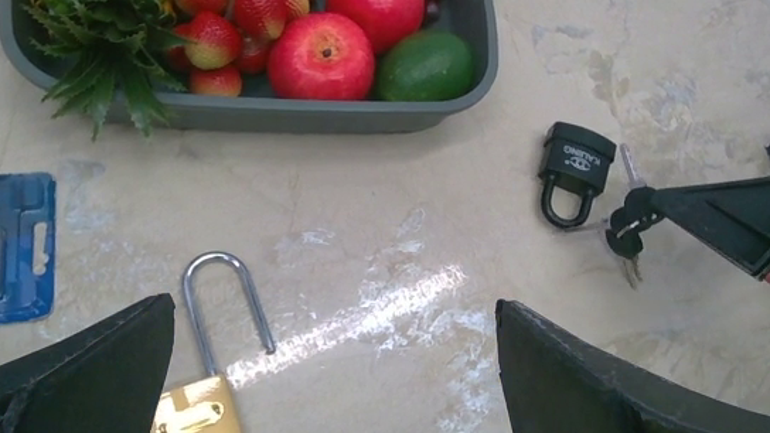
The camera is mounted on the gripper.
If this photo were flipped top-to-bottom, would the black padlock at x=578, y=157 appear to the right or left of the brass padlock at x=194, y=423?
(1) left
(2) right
2
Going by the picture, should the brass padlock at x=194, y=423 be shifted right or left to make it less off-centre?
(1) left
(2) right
2
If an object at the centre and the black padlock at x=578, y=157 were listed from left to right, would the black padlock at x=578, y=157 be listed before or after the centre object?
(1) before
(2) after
2
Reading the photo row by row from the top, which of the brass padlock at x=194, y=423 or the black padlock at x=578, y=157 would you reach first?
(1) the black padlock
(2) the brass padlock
1
